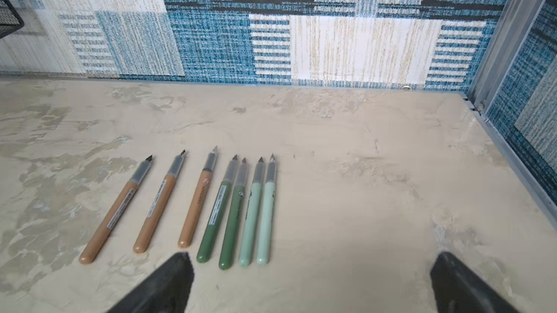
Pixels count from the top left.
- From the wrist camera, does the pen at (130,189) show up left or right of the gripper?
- I'd say left.
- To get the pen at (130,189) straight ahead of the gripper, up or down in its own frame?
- Go down.
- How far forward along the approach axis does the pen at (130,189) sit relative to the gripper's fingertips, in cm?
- 15.5 cm along the approach axis.
